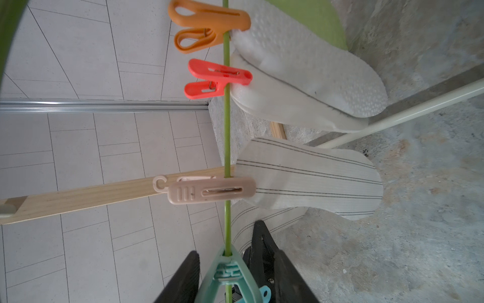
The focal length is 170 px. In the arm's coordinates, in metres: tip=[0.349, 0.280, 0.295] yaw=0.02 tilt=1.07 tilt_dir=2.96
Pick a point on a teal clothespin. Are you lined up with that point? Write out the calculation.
Teal clothespin: pixel (231, 270)
Spot straight below the gripper: (419, 171)
Gap right in the picture ≈ -0.002 m
Gap up in the picture ≈ -0.010 m
Picture right, in the arm's axes = (cos(yaw), sin(yaw)) = (cos(0.02), sin(0.02)) = (1.000, 0.020)
Picture up, in the arm's axes = (-sin(yaw), cos(yaw)) = (-0.020, 1.000)
Move = gap right × picture right + gap up × picture up = -0.002 × (1.000, 0.020) + (-0.010) × (-0.020, 1.000) = (-0.002, -0.010) m
Goal = tip + move = (0.349, 0.280) + (-0.002, -0.010) = (0.347, 0.270) m
Distance to move = √((-0.002)² + (-0.010)²) = 0.010 m
Lined up (within 0.02 m)? 0.010 < 0.02, so yes
